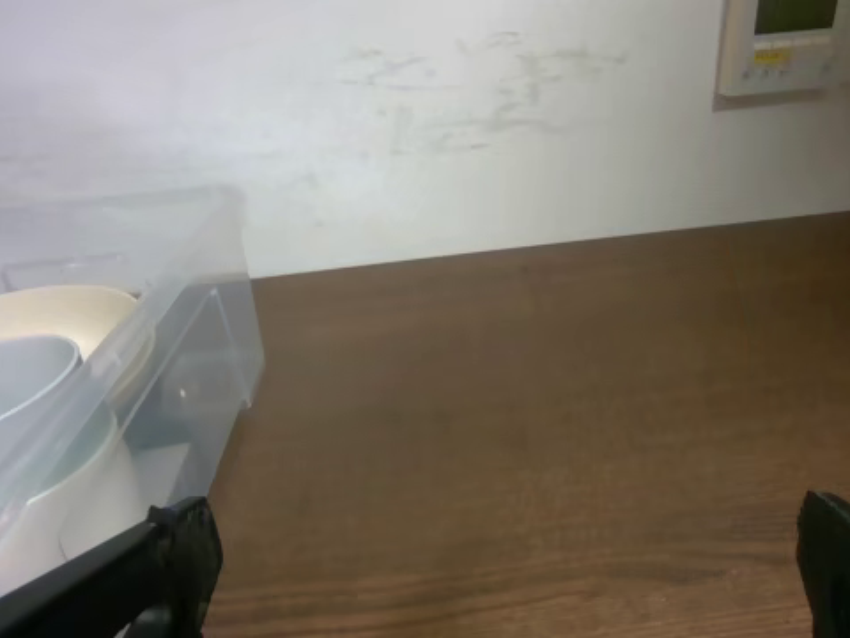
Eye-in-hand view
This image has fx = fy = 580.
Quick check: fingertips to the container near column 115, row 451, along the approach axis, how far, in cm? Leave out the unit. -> 10.8
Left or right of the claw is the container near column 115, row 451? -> left
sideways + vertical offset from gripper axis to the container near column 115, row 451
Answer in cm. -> 14.8 to the left and 6.9 down
